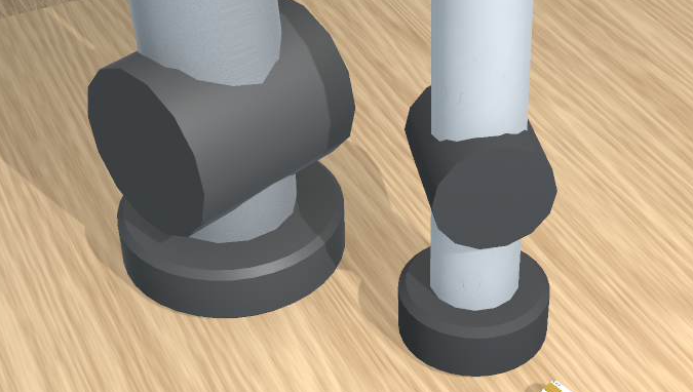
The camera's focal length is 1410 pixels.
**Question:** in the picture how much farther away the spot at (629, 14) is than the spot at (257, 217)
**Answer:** 10.0 inches

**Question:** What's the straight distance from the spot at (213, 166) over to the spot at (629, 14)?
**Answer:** 17.0 inches

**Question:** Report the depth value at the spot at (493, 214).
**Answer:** 26.6 inches

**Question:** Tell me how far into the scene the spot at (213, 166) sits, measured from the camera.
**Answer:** 27.9 inches

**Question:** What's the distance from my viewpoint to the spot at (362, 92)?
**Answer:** 37.5 inches

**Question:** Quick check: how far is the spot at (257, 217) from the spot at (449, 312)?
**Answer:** 4.8 inches

